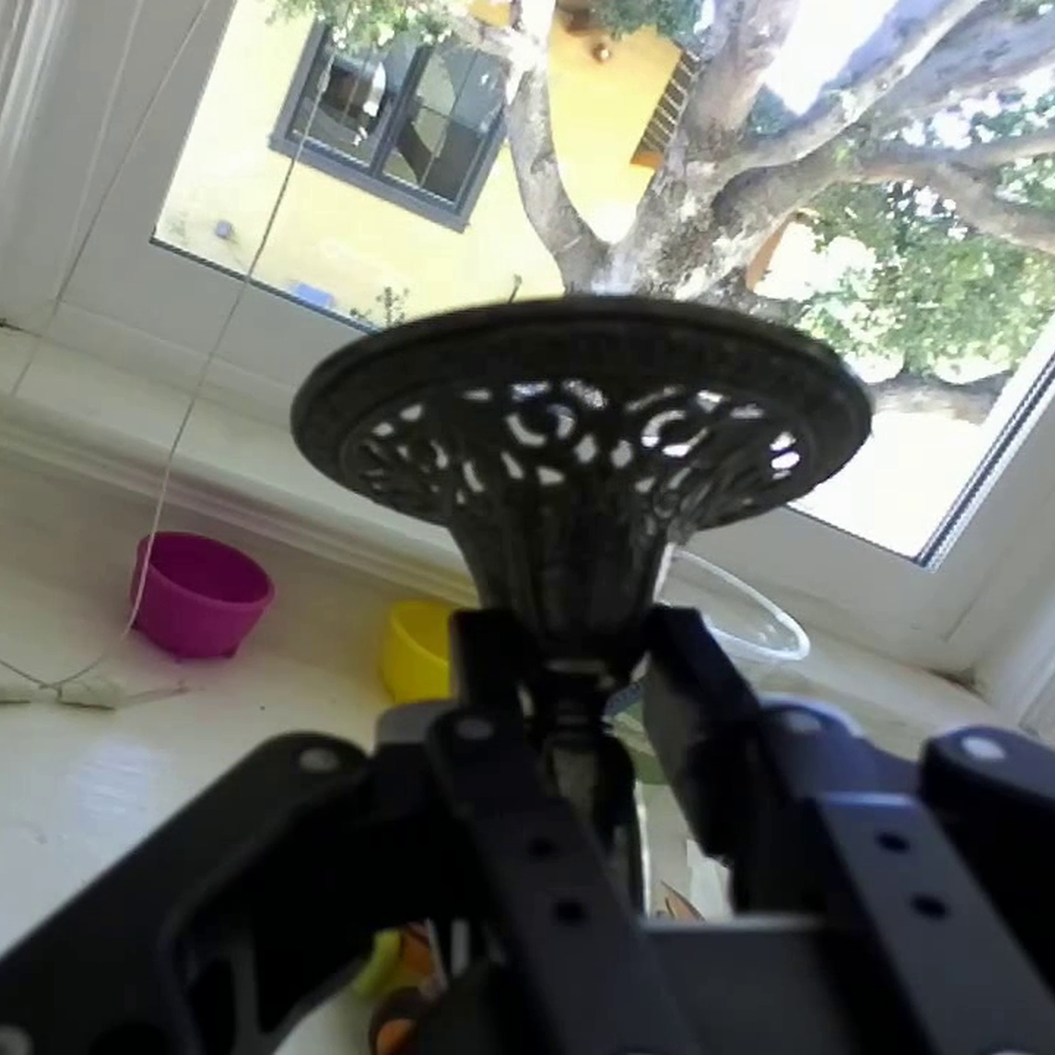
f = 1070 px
**Question:** For a viewer looking at a mirror reflection of this photo, which item sits on the right-hand side, the yellow cup located at <419, 654> or the magenta cup located at <201, 595>?
**Answer:** The magenta cup

**Question:** Trimming the picture from its right side, which would disappear sooner: the magenta cup located at <201, 595> or the yellow cup located at <419, 654>?
**Answer:** The yellow cup

